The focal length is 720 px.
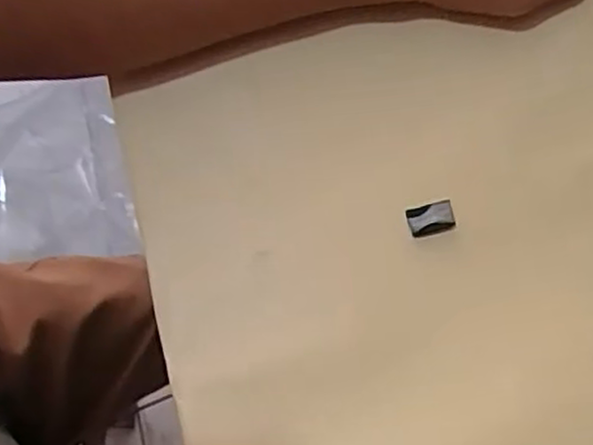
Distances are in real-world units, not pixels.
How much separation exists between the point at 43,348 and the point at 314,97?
0.351 meters

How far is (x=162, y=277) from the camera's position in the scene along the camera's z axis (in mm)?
340

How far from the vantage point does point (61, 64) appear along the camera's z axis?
355 mm

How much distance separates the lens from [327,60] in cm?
37.7

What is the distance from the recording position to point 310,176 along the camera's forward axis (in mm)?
355

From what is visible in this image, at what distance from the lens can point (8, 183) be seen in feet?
3.408

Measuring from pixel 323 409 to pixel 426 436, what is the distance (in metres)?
0.046

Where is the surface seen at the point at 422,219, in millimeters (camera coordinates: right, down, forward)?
(60, -1, 339)

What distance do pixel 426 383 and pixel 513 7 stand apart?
20.4cm

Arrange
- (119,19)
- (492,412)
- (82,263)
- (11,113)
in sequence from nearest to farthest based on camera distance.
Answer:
(492,412), (119,19), (82,263), (11,113)

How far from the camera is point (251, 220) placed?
0.352 m

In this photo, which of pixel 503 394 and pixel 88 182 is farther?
pixel 88 182

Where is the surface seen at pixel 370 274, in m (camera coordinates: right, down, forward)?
(0.035, 0.024, 0.337)

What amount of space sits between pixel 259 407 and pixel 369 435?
0.162 feet

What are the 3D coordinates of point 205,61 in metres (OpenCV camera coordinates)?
(-0.048, -0.084, 0.376)

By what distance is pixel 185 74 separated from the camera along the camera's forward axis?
0.378 m

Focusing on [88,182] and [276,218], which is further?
[88,182]

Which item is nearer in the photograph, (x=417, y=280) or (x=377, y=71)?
(x=417, y=280)

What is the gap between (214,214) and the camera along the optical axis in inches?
13.93

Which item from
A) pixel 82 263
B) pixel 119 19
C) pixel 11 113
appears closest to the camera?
pixel 119 19

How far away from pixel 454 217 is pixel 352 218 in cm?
4.9

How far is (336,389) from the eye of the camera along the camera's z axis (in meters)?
0.317

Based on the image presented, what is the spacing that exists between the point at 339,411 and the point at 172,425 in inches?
35.03
